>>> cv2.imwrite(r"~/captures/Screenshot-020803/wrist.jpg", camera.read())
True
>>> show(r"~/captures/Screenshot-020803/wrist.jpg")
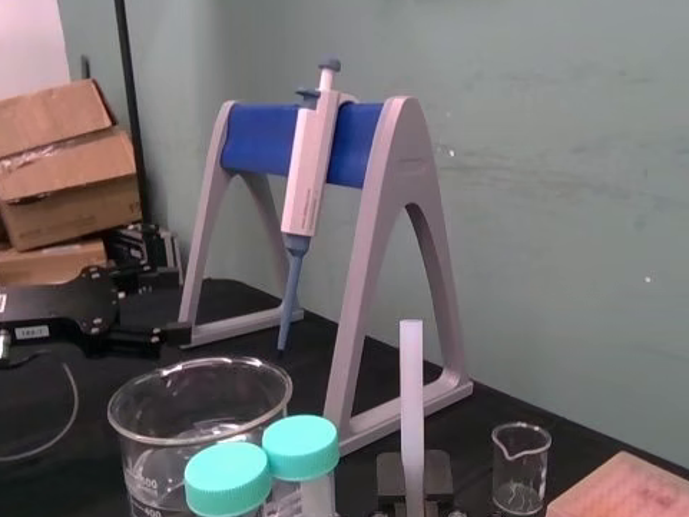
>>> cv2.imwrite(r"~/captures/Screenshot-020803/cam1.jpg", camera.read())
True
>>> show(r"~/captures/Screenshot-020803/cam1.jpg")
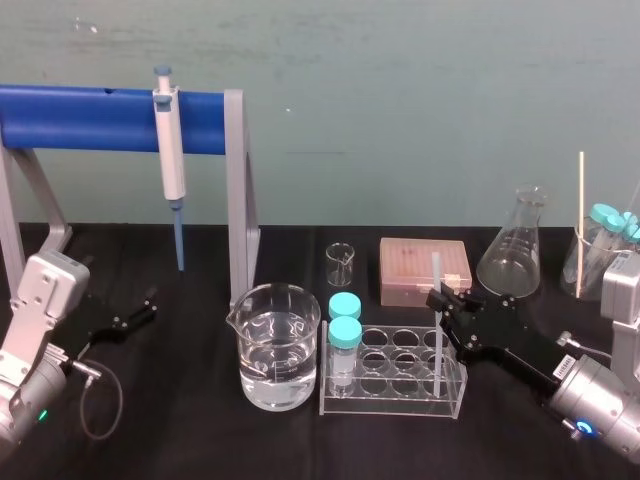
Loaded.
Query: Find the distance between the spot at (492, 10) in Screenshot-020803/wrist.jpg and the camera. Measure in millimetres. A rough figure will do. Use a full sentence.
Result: The spot at (492, 10) in Screenshot-020803/wrist.jpg is at a depth of 763 mm.
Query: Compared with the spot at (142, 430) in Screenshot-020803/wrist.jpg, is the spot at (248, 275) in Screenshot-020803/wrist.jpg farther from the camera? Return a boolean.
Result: True
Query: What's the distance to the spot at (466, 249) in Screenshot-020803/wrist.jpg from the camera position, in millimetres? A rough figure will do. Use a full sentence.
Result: The estimated depth of the spot at (466, 249) in Screenshot-020803/wrist.jpg from the camera is 876 mm.
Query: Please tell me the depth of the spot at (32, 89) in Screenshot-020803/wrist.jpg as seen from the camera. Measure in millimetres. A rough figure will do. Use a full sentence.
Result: The spot at (32, 89) in Screenshot-020803/wrist.jpg appears at a camera distance of 2336 mm.
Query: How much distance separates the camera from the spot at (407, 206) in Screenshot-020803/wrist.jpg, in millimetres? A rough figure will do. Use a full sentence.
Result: The estimated depth of the spot at (407, 206) in Screenshot-020803/wrist.jpg from the camera is 448 mm.
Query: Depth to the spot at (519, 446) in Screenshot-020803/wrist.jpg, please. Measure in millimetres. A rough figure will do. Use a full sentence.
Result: Measured from the camera, the spot at (519, 446) in Screenshot-020803/wrist.jpg is 383 mm away.
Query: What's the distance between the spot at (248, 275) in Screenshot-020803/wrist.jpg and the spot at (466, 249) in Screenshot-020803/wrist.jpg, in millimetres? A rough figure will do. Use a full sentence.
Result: A straight line from the spot at (248, 275) in Screenshot-020803/wrist.jpg to the spot at (466, 249) in Screenshot-020803/wrist.jpg would be 778 mm long.
